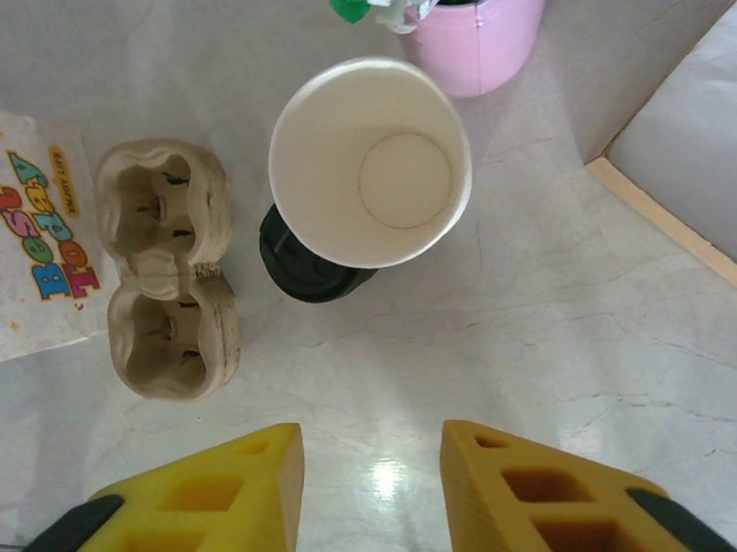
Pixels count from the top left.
1. What's the range from the camera to the point at (442, 359)? I need it in cm.
It's 39.4 centimetres away.
2. distance camera the point at (507, 390)
I need it in cm.
I'd estimate 38.3 centimetres.
3. i need the depth for the point at (597, 199)
I need it in cm.
34.8 centimetres or so.
4. What's the camera depth reading for the point at (654, 153)? I need it in cm.
It's about 30.5 centimetres away.
5. From where the camera is, is the point at (716, 327) the more distant one compared to the point at (416, 211)? (yes/no)
Yes.
6. What is the depth value of the point at (156, 482)? I need it in cm.
It's roughly 6.7 centimetres from the lens.
